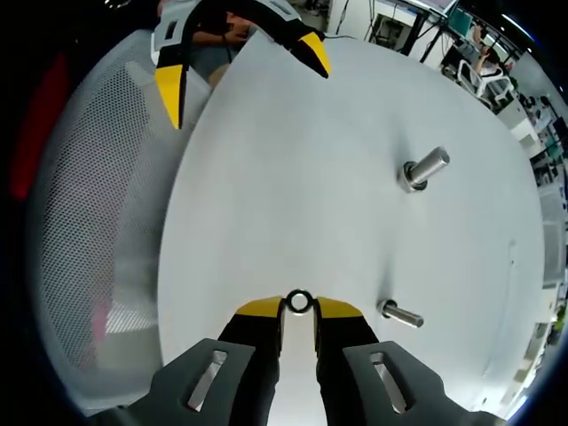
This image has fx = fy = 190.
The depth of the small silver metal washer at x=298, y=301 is 12.2 cm.
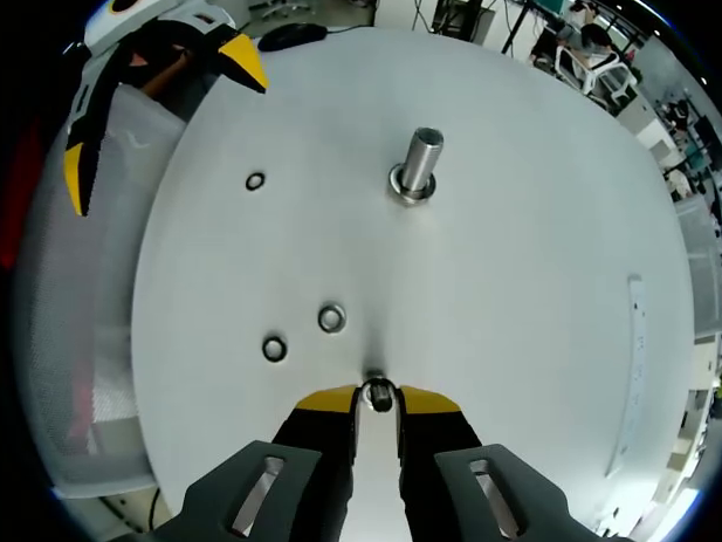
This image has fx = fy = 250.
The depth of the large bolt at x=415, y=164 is 14.5 cm.
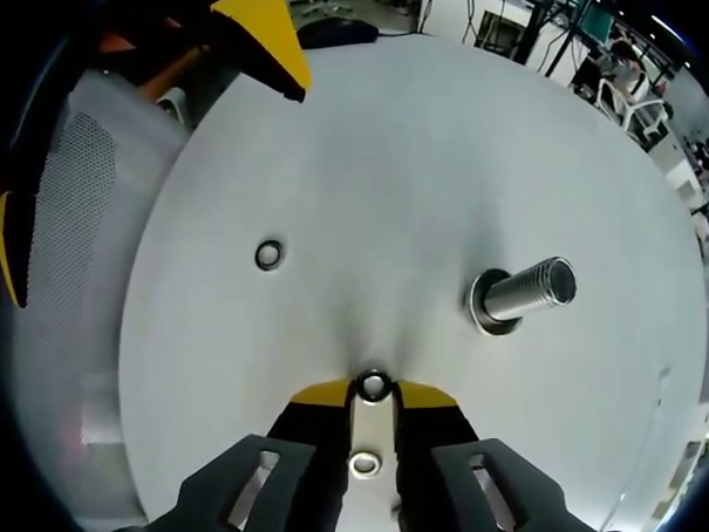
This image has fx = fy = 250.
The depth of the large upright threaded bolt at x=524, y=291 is 8.1 cm.
